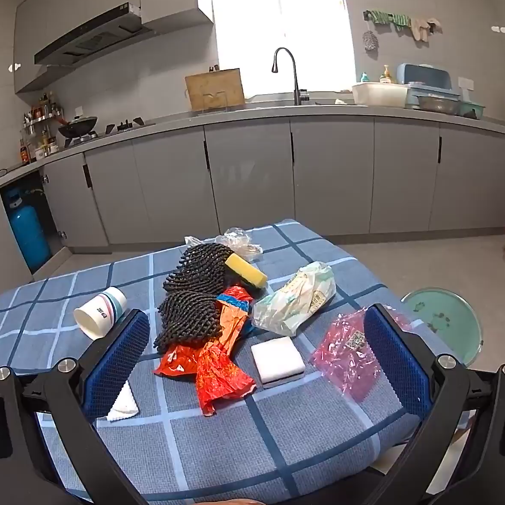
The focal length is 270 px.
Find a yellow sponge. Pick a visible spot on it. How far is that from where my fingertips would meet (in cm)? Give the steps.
Where the fingertips would meet: at (253, 304), depth ≈ 13.1 cm
Yellow sponge: at (245, 270), depth ≈ 44.1 cm
Ahead = object depth − fingertip depth = 44.1 − 13.1 = 31.0 cm
Right of the fingertips ≈ -1.4 cm
Down from the fingertips ≈ 2.6 cm
Straight-line distance = √(ahead² + right² + down²) = √(31.0² + (-1.4)² + 2.6²) = 31.1 cm
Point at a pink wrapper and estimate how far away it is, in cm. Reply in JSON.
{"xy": [347, 352], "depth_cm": 30.4}
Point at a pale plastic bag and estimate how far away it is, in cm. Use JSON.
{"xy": [296, 300], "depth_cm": 36.6}
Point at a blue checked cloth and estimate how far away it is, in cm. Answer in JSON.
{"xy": [214, 446], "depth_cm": 22.1}
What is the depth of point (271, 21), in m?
1.409
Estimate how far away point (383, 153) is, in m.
1.210
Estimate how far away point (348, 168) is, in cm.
127.1
